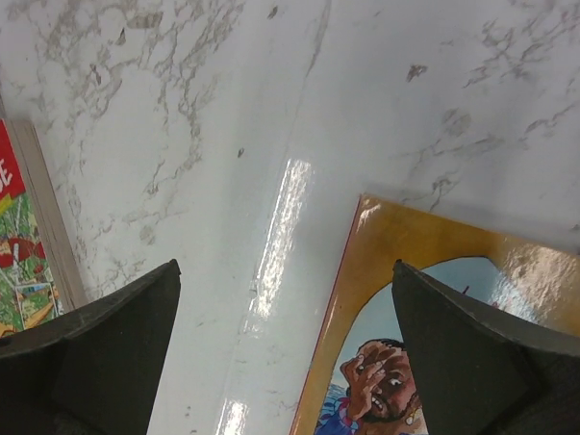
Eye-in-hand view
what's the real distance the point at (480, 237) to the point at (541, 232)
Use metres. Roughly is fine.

About 0.03 m

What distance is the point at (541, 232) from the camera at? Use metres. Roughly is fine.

About 0.17 m

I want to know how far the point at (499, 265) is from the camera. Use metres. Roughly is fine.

About 0.17 m

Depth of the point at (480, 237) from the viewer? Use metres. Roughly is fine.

About 0.18 m

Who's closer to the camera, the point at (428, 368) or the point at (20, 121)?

The point at (428, 368)

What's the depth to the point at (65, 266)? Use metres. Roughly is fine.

About 0.26 m

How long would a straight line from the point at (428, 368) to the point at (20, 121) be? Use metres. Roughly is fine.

About 0.30 m

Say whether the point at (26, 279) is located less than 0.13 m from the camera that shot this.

No

